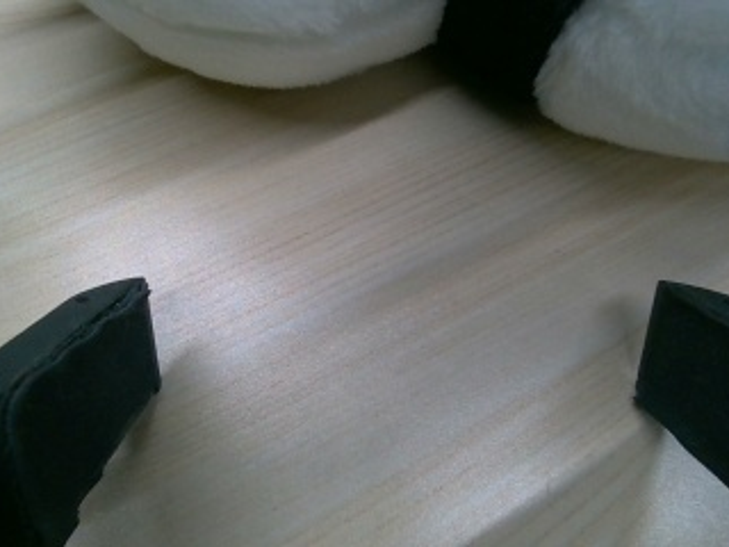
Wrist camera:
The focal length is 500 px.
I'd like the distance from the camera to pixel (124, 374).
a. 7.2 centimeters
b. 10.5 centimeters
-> a
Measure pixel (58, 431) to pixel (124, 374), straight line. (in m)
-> 0.014 meters.
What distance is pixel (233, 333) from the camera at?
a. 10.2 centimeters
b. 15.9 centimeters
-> a
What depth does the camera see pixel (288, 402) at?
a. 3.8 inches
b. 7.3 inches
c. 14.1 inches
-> a
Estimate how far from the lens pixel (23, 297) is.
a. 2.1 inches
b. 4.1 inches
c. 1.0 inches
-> b
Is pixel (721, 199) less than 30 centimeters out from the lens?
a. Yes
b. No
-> a
